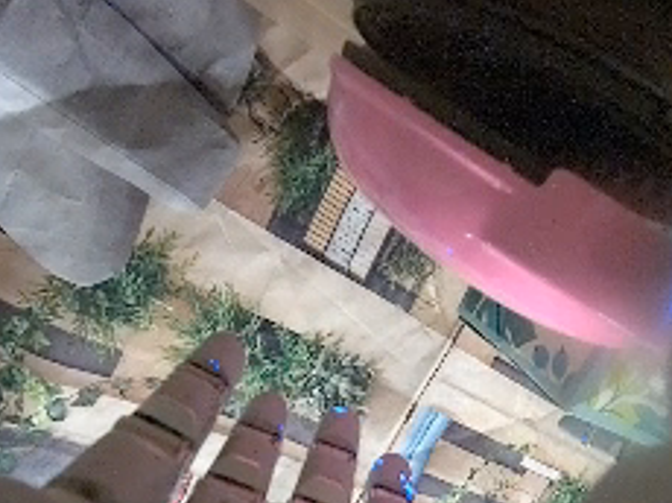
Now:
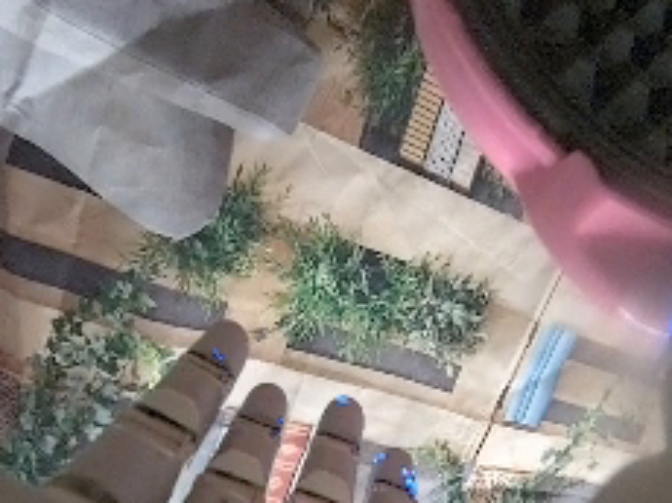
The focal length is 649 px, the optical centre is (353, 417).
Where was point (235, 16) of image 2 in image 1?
[163, 95]
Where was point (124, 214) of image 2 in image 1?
[28, 255]
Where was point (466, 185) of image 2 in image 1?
[362, 275]
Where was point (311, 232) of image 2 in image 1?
[212, 297]
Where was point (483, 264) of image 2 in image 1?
[371, 346]
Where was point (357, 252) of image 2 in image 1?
[256, 321]
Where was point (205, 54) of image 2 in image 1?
[130, 123]
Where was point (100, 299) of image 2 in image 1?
out of view
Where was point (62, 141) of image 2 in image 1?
out of view
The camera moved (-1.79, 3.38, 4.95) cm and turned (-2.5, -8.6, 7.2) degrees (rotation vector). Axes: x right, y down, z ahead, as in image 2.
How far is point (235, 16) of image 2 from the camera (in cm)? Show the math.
Same point in image 1: (163, 95)
Lens distortion: small, but non-square pixels can throw off triangulation
Estimated depth ≈ 52.5 cm
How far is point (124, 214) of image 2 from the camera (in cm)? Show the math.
Same point in image 1: (28, 255)
Lens distortion: small, but non-square pixels can throw off triangulation
Estimated depth ≈ 54.9 cm
